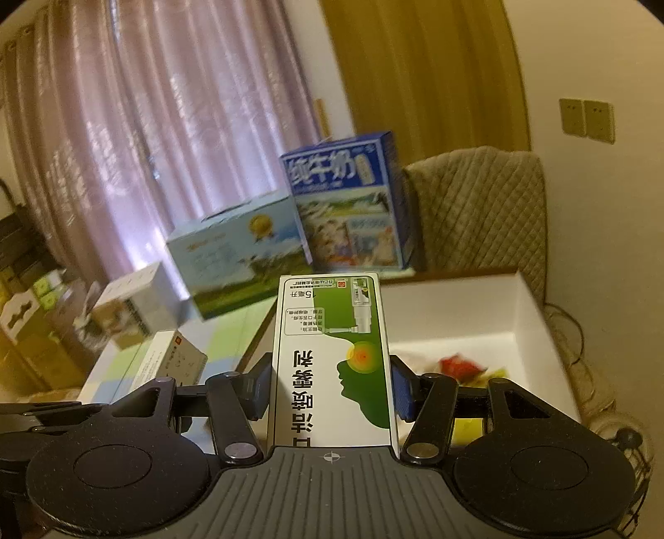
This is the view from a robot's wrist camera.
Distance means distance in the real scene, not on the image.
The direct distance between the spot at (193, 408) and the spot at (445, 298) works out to 38.0 cm.
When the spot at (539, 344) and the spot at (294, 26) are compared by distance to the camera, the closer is the spot at (539, 344).
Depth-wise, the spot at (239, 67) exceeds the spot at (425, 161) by 50.9 cm.
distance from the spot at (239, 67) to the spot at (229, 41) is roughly 16.5 cm
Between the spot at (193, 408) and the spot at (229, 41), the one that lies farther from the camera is the spot at (229, 41).
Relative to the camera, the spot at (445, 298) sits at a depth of 40.7 cm.
